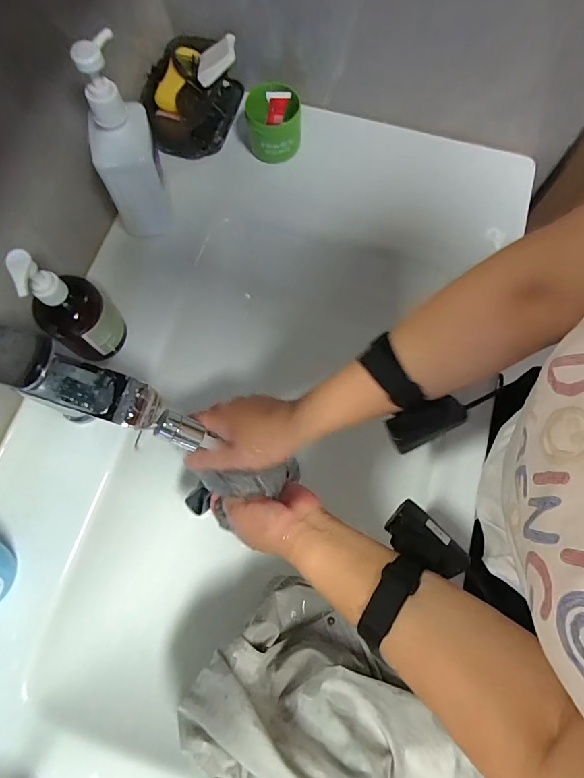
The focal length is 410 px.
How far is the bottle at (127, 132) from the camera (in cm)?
44.5
